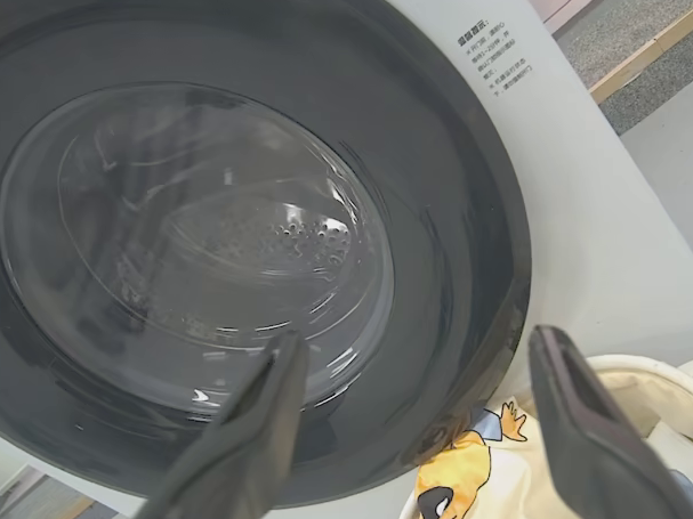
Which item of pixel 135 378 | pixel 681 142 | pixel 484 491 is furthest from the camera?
pixel 681 142

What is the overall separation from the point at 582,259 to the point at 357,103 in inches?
8.69

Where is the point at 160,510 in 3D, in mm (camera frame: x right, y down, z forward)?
(-23, 31, 73)

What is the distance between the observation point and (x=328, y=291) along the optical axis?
48.7 cm

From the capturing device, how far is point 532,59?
0.358 m

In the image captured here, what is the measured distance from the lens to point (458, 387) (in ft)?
1.471

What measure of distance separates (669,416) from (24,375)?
54.0 cm

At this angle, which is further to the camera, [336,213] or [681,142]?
[681,142]

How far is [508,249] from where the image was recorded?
37.9 centimetres

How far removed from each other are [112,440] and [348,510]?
9.52 inches

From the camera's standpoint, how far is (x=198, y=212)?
1.515ft

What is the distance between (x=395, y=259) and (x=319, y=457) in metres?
0.204

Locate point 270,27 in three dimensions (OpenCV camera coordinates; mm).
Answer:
(-42, -131, 328)

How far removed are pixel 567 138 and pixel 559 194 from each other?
43 mm

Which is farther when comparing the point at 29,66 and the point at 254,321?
the point at 254,321

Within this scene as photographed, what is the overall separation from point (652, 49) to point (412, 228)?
83.3 cm

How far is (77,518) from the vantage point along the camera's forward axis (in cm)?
158.6

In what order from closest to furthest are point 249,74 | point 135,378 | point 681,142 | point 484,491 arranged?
point 249,74, point 484,491, point 135,378, point 681,142

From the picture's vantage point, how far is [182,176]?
44.0 cm

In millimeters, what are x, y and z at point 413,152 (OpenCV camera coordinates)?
(43, -68, 359)

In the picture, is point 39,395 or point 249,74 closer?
point 249,74

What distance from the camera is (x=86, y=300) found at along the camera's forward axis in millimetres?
511

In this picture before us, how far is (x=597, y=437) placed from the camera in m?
0.078
